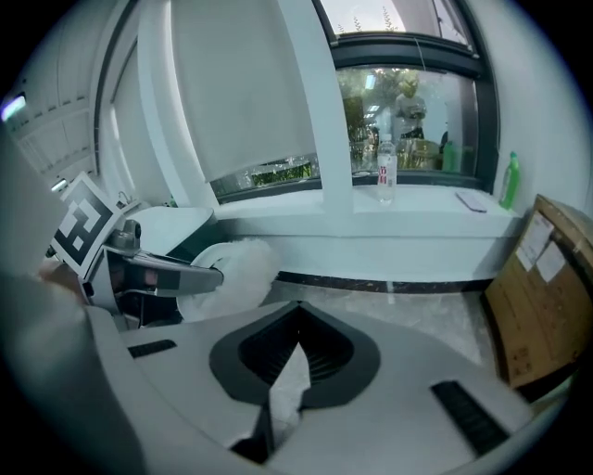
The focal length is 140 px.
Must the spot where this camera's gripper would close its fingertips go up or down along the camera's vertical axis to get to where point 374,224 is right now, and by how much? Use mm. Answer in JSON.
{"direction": "up", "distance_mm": 87}

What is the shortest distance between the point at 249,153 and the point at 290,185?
26.7cm

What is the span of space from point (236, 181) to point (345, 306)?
3.257ft

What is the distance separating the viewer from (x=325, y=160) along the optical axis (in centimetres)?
36.7

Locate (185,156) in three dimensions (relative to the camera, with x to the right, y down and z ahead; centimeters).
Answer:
(-69.1, -48.1, 65.8)

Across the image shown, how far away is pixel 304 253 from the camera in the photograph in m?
0.625

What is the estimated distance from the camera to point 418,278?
47.9 cm

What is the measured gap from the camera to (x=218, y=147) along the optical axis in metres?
0.632

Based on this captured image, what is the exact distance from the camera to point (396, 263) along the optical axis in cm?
49.0

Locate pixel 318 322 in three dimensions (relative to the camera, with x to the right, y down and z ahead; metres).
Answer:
(0.013, 0.056, 0.080)

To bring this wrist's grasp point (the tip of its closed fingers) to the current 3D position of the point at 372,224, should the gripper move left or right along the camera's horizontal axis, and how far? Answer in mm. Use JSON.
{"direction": "right", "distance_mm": 252}

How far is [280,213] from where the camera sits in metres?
0.544

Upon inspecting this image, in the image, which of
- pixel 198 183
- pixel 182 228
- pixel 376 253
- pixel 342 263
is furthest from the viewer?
pixel 198 183

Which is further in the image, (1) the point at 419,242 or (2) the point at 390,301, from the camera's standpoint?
(2) the point at 390,301

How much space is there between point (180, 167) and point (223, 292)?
913 millimetres

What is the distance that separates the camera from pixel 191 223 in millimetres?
428

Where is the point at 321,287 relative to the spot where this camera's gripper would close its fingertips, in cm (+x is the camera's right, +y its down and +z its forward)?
(13.3, 22.3, 59.4)

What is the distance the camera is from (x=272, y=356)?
73 millimetres

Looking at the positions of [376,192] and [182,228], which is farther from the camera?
[376,192]

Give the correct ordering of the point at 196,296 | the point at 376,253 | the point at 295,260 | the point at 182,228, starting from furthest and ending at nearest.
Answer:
1. the point at 295,260
2. the point at 376,253
3. the point at 182,228
4. the point at 196,296

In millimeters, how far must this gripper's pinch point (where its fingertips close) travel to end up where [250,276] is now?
81

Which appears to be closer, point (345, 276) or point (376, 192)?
point (376, 192)

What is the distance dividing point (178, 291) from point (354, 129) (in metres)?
0.866

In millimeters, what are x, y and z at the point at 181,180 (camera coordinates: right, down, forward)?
(-692, -320, 657)

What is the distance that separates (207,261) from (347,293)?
2.135 feet

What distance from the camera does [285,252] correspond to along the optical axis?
0.664 metres

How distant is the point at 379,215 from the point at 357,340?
429 millimetres
